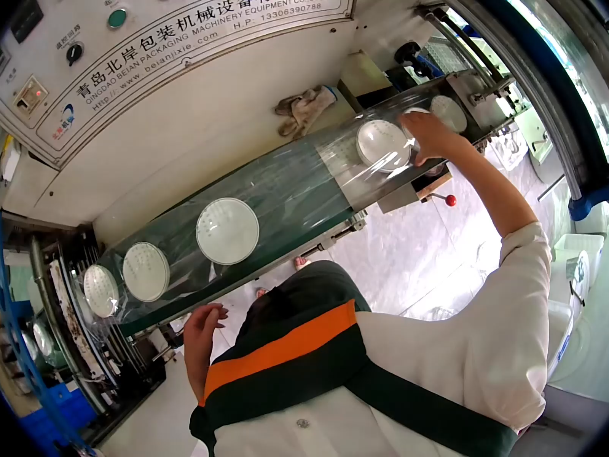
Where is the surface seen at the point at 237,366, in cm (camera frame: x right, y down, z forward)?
(-8.1, 16.7, 23.8)

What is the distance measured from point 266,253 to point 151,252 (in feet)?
0.753

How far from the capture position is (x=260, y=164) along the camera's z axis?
436 millimetres

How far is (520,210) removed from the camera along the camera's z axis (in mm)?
240

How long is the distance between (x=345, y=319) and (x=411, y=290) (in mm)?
1276

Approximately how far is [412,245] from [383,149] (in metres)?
1.076

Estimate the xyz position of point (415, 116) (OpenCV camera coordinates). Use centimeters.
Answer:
(22.3, -22.5, 39.7)

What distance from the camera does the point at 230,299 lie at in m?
1.261

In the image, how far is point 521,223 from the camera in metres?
0.241

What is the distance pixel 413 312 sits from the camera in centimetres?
128.3

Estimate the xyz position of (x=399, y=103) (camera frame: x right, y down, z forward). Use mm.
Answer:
(216, -283, 447)

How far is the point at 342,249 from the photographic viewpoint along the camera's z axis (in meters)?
1.341

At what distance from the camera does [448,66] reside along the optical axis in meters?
1.285

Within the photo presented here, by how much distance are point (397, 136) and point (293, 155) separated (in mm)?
224

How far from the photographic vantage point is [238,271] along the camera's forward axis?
0.411 meters

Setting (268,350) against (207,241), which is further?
(207,241)

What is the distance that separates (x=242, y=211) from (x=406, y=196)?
392 mm

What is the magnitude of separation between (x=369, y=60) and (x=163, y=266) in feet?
2.463

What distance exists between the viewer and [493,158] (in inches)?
39.89
